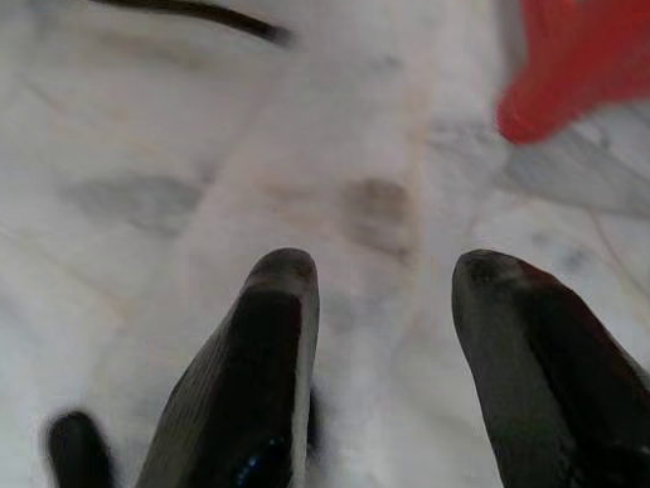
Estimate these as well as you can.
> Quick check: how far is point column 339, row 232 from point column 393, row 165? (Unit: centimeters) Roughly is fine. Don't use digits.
Eleven centimetres.
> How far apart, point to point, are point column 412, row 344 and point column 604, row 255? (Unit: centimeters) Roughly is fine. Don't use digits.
Twenty-seven centimetres.
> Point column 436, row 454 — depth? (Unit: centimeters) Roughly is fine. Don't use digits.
Sixty-three centimetres.
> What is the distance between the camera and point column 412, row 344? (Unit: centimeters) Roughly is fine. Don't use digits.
Sixty-five centimetres.
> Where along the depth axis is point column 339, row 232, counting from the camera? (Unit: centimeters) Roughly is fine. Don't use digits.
Sixty-seven centimetres.
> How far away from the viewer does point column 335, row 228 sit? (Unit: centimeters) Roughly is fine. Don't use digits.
Sixty-seven centimetres.
